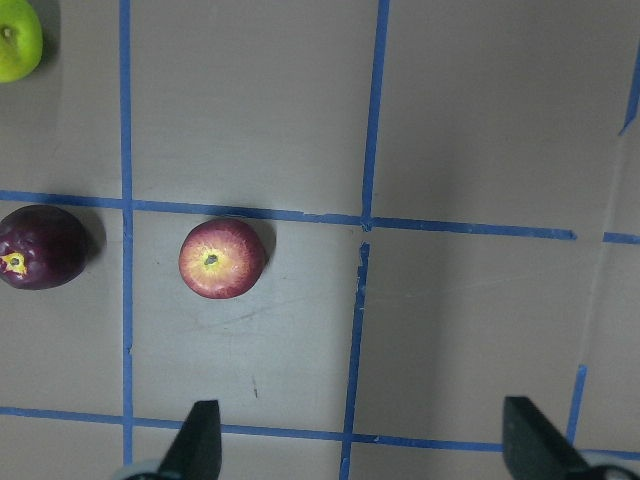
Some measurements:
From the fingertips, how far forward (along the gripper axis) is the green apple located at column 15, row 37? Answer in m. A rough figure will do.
Approximately 0.26 m.

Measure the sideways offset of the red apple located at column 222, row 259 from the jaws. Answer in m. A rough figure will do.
Left 0.10 m.

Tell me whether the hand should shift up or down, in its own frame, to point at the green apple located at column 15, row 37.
Up.

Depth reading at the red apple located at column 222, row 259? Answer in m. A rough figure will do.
Approximately 0.41 m.

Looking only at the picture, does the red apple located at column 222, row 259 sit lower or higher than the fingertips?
Higher.

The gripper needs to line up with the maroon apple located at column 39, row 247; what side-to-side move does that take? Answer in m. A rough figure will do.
Left 0.26 m.

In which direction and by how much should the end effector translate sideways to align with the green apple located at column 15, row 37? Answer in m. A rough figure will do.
Left 0.28 m.

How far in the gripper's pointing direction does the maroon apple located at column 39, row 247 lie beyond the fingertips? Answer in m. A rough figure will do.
Approximately 0.24 m.

